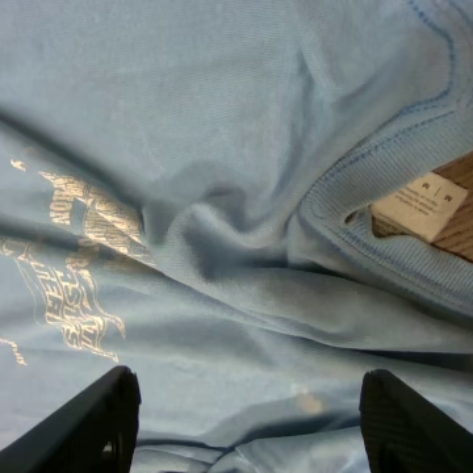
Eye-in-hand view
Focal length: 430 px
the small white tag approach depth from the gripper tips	7 cm
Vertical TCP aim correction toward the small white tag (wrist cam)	up
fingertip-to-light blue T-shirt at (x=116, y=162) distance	13 cm
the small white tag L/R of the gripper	right
